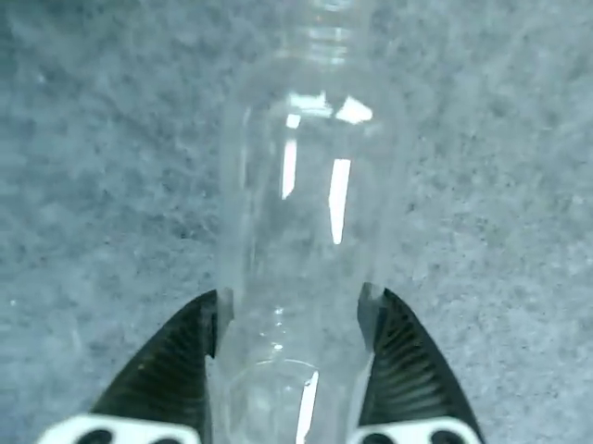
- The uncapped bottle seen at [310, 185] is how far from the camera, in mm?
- About 133 mm.
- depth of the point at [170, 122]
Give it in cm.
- Close to 13.4 cm.
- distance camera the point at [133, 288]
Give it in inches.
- 5.6 in from the camera.
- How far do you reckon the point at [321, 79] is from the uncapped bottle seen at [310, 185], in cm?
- It comes to 3.3 cm.
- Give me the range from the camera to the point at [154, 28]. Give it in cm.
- Looks like 12.8 cm.
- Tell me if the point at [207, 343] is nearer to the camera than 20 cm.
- Yep.
